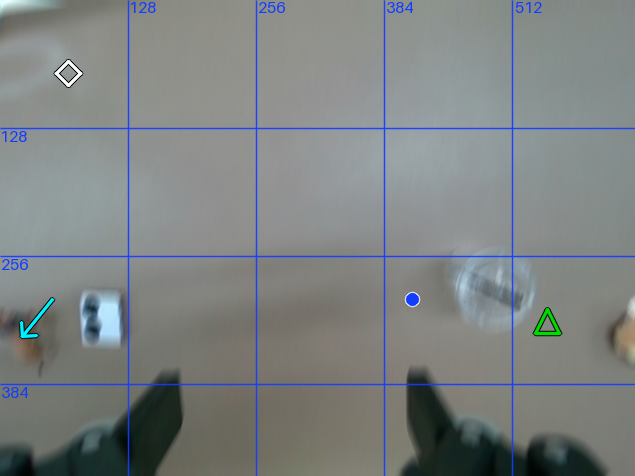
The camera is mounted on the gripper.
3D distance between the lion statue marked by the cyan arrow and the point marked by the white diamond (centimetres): 48.0
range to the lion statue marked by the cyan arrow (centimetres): 69.7
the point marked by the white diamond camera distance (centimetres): 65.6
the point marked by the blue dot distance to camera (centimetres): 63.4
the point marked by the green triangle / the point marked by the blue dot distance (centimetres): 21.7
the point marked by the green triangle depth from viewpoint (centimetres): 61.3
